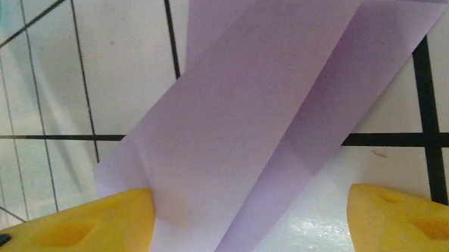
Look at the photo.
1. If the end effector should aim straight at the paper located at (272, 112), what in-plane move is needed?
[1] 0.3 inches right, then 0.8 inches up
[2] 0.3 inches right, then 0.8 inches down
1
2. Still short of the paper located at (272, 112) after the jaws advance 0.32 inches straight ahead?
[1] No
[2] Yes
2
